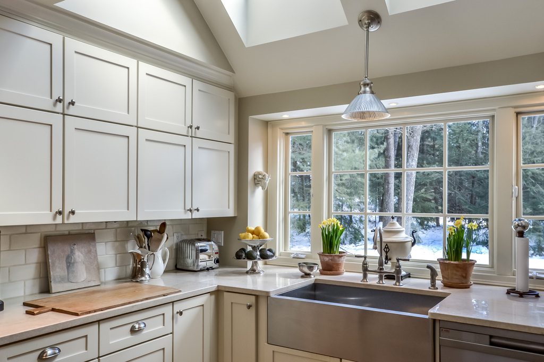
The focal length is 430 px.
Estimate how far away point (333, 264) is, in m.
3.043
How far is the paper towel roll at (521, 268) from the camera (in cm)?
236.9
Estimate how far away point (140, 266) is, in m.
2.768
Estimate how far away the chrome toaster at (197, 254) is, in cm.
320.9
